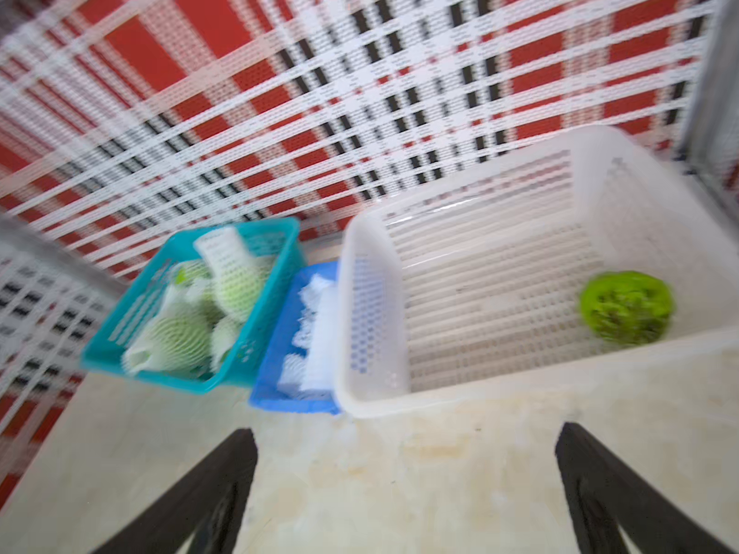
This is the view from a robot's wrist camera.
Between the spot at pixel 198,43 and the spot at pixel 237,460, the object deeper in the scene is the spot at pixel 198,43.
Straight-line distance, the spot at pixel 198,43 to the spot at pixel 414,454: 54 centimeters.
Along the optical axis, the spot at pixel 383,431 is offset behind the spot at pixel 545,488 by 10 centimeters.
distance from the spot at pixel 354,316 to the spot at pixel 545,488 is roughly 24 centimeters
